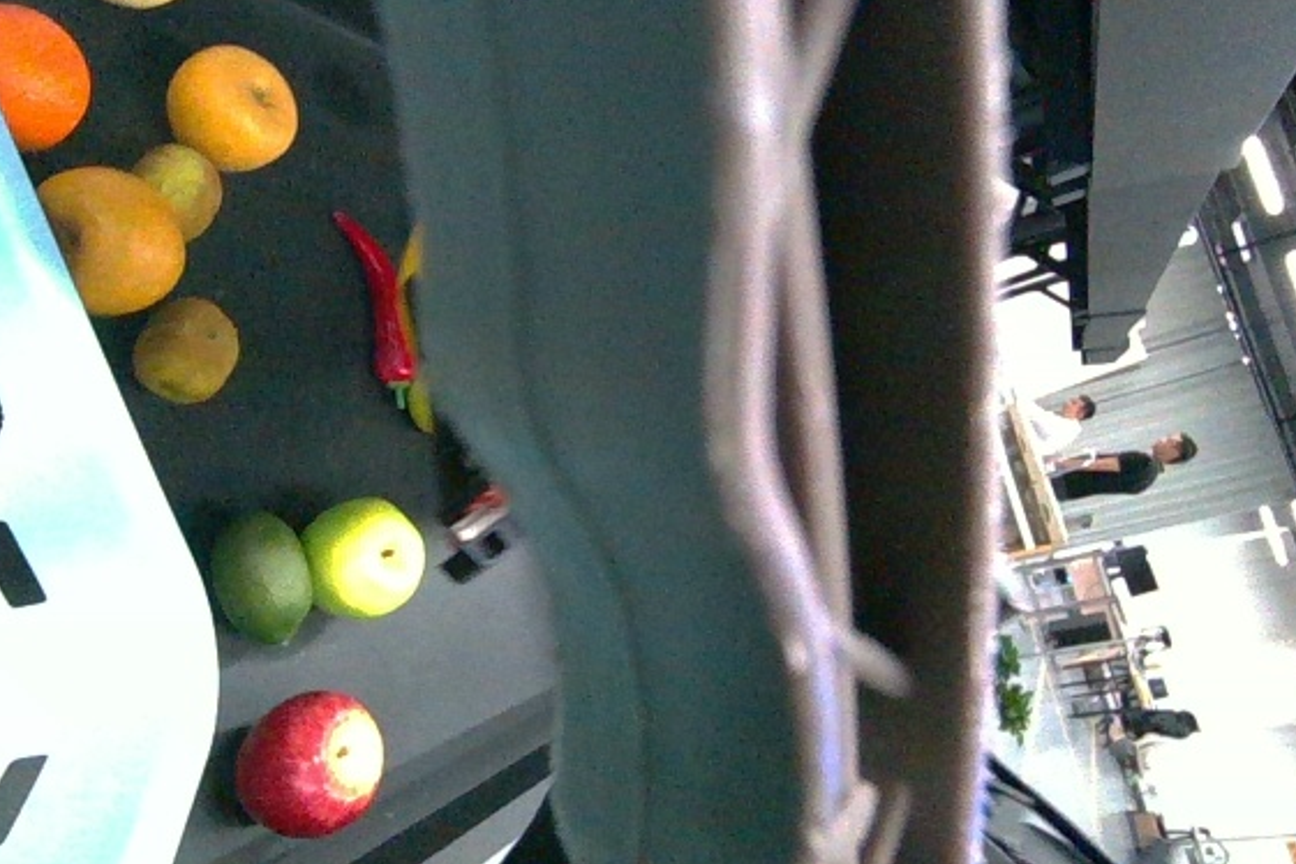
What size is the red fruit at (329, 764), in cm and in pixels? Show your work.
Physical size ≈ 7.8 cm
Edge pixels: (236, 764), (382, 764)
Apparent size = 382 − 236 = 146 px
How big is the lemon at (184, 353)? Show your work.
Physical size ≈ 6.1 cm
Edge pixels: (164, 395), (211, 302)
Apparent size = √((211 − 164)² + (395 − 302)²) = 104 px
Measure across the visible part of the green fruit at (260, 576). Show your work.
Physical size ≈ 7.7 cm
Edge pixels: (241, 517), (283, 642)
Apparent size = √((283 − 241)² + (642 − 517)²) = 132 px
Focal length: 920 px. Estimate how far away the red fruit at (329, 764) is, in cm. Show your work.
Depth = focal length × physical size / apparent size = 920 × 7.8 / 146 = 49.2 cm
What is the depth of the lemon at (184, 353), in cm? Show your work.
Depth = focal length × physical size / apparent size = 920 × 6.1 / 104 = 54.0 cm
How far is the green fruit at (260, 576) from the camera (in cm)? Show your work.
Depth = focal length × physical size / apparent size = 920 × 7.7 / 132 = 53.7 cm
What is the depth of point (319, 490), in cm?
62.6
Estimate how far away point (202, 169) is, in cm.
56.7
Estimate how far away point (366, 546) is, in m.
0.581
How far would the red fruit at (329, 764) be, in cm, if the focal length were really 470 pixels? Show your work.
Depth = focal length × physical size / apparent size = 470 × 7.8 / 146 = 25.1 cm
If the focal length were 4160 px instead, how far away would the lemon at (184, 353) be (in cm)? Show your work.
Depth = focal length × physical size / apparent size = 4160 × 6.1 / 104 = 244.0 cm
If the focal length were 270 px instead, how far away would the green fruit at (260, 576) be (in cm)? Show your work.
Depth = focal length × physical size / apparent size = 270 × 7.7 / 132 = 15.8 cm
